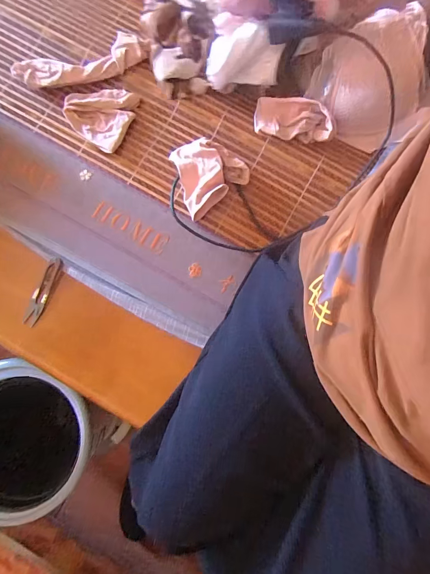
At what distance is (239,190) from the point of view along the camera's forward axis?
524 millimetres

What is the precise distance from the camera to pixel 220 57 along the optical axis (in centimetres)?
50.0

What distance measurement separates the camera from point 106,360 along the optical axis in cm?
46.1

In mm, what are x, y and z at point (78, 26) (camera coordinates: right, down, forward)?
(-237, -453, 562)

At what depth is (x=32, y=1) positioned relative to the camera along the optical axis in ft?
1.88

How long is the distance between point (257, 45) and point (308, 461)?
548mm

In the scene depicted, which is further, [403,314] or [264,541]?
[264,541]

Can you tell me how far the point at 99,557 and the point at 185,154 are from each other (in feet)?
3.02

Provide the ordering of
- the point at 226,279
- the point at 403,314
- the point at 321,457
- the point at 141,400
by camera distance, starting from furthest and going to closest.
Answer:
1. the point at 226,279
2. the point at 141,400
3. the point at 321,457
4. the point at 403,314

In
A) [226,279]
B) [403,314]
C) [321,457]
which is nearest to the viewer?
[403,314]

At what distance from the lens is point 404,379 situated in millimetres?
246

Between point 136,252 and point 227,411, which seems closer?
point 227,411

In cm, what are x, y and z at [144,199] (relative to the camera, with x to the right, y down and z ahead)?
(-11.2, -14.0, 51.5)

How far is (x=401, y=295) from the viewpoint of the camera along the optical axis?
229mm

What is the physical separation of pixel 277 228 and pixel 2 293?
0.45 metres

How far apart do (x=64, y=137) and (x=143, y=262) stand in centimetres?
25.5

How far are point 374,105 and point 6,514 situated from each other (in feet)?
3.02

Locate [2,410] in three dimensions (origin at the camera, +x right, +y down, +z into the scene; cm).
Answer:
(-51.3, 29.8, 77.8)

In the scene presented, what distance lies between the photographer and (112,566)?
715 mm

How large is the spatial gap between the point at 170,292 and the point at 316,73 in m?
0.40

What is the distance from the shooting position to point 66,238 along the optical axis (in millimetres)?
497

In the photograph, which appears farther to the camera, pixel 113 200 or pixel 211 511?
pixel 113 200

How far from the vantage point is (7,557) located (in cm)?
65.7
